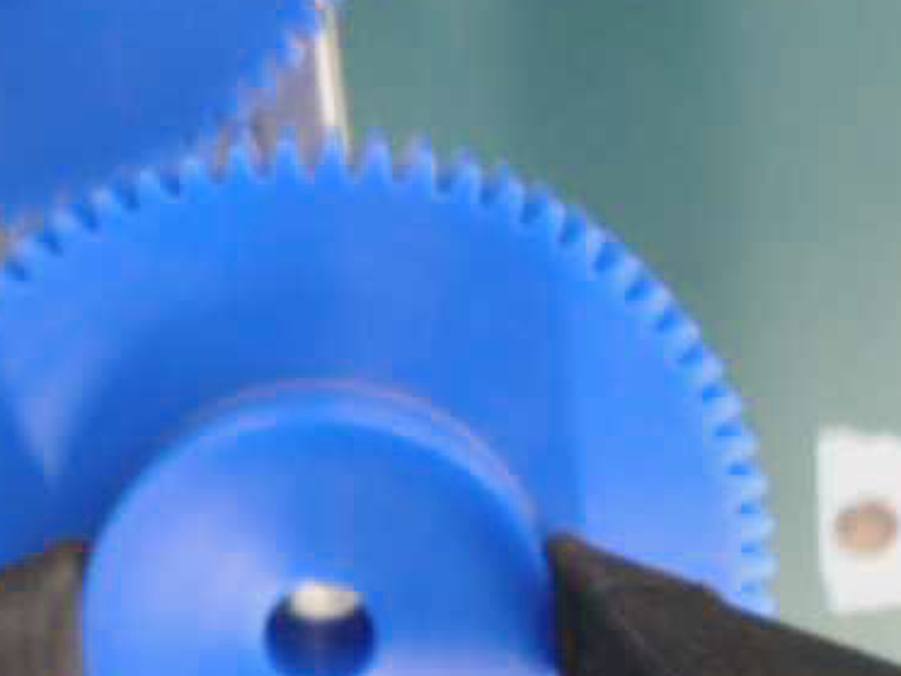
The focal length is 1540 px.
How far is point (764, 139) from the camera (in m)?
0.25
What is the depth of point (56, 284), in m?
0.16
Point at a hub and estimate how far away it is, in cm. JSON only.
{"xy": [323, 636], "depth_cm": 16.6}
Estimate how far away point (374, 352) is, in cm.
16.2
